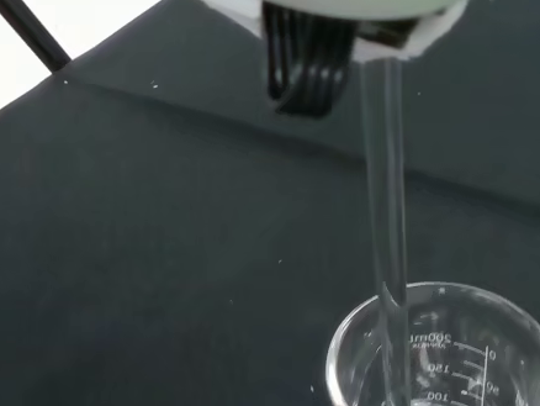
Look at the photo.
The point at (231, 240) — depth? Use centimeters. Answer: The point at (231, 240) sits about 42.0 cm away.
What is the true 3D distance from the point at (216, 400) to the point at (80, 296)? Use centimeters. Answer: It comes to 10.5 cm.
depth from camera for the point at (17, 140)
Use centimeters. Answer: Around 52.3 cm.
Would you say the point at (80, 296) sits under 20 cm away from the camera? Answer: no
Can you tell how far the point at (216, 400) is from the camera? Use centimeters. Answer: Roughly 34.0 cm.
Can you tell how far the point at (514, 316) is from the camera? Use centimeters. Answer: Somewhere near 23.4 cm.
